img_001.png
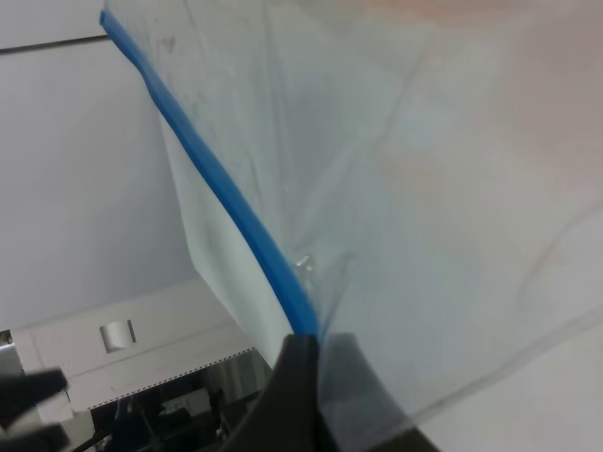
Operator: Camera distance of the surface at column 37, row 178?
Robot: Maybe 70 centimetres.
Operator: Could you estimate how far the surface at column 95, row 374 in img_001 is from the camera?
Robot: Somewhere near 128 centimetres.
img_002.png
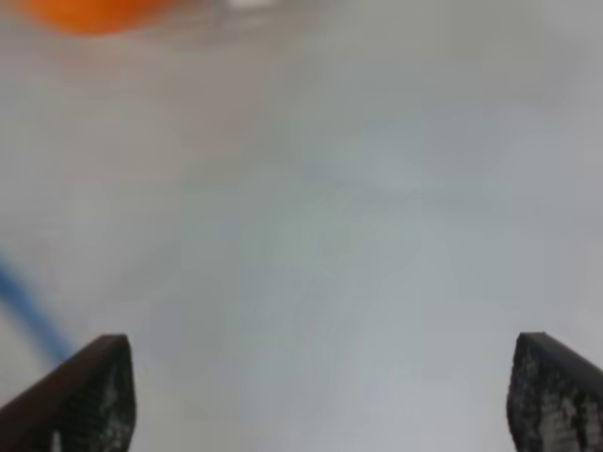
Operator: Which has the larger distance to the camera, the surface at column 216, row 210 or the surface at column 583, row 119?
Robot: The surface at column 216, row 210 is farther.
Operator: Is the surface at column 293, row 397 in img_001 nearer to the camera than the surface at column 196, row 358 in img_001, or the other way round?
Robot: The surface at column 293, row 397 in img_001 is closer to the camera.
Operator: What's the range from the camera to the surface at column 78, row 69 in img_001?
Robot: Somewhere near 65 centimetres.
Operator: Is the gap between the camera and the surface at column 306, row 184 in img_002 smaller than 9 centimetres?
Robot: No
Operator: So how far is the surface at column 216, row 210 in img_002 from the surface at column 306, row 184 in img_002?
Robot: About 4 centimetres apart.
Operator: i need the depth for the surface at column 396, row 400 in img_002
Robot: It's 24 centimetres away.
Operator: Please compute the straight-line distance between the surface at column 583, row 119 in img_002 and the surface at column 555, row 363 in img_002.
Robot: Best guess: 11 centimetres.
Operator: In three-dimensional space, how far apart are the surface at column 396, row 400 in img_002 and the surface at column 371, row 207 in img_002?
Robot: approx 8 centimetres
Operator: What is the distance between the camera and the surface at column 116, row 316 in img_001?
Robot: It's about 123 centimetres away.
